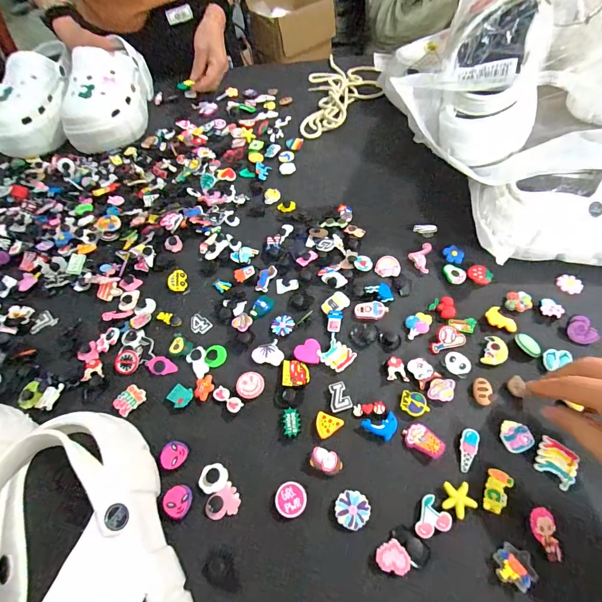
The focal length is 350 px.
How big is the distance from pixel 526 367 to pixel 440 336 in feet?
0.26

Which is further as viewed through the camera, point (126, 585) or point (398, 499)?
point (398, 499)

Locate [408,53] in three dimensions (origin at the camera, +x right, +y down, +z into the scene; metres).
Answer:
(0.173, -0.399, 0.564)

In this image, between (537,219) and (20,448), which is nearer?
(20,448)

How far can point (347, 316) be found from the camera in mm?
379

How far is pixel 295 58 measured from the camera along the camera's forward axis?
2039 mm

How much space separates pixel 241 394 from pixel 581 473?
28.8 centimetres

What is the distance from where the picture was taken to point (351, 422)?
0.32 meters

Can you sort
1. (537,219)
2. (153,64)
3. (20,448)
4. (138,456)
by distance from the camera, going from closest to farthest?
(20,448) → (138,456) → (537,219) → (153,64)

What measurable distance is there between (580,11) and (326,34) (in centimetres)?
214.5

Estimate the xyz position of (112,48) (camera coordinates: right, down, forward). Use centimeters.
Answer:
(-31.8, -42.6, 59.1)

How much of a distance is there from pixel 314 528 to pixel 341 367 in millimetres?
137

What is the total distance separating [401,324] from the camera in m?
0.37

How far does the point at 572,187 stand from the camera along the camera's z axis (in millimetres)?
347

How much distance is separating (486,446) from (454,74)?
370 mm

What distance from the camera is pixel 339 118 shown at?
60.4cm

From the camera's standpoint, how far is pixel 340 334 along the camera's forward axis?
0.37 metres

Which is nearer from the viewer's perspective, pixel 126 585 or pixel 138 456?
pixel 126 585

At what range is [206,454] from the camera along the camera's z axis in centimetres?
30.8

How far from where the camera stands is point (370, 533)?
28.1 cm

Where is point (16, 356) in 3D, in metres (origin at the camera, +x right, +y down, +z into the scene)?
(-0.307, 0.060, 0.377)

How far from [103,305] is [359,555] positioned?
365 mm

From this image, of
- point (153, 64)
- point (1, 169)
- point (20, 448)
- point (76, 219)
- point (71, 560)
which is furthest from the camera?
point (153, 64)
